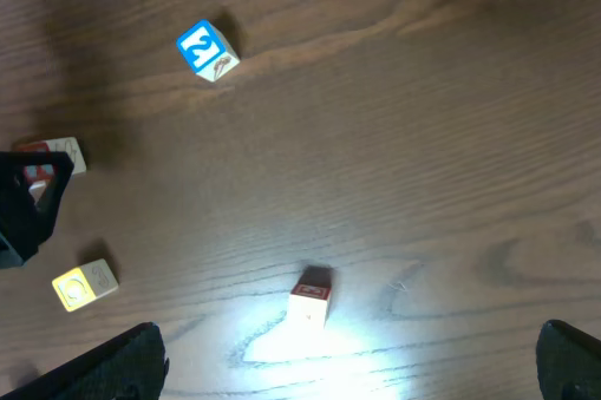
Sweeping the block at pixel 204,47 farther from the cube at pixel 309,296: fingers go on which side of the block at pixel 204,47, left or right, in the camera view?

right

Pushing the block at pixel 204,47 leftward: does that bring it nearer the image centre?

no

